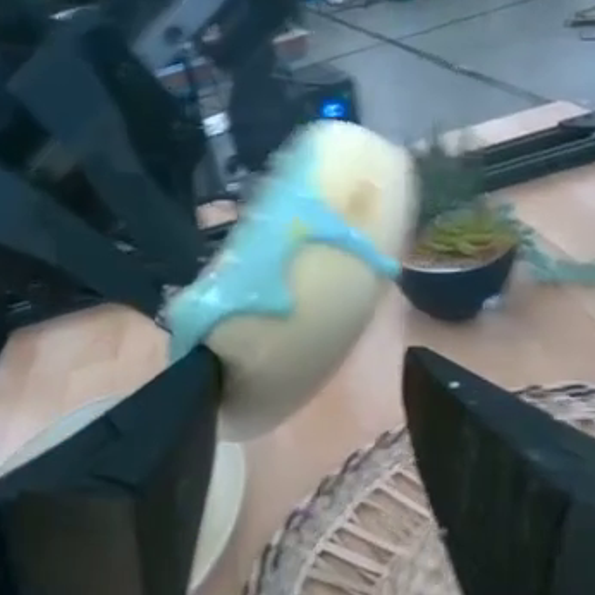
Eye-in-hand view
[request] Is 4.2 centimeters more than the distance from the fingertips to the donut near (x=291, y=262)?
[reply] Yes
